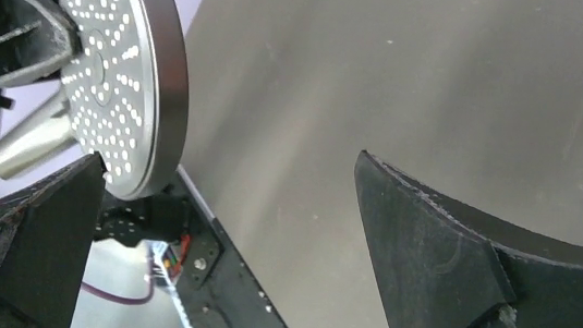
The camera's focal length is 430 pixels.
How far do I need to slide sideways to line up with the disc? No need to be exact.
Left by 4 cm.

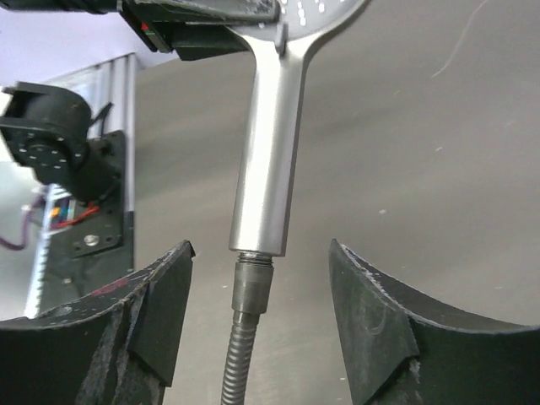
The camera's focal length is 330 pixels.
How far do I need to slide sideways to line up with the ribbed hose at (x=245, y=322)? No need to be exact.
Left by 1 cm.

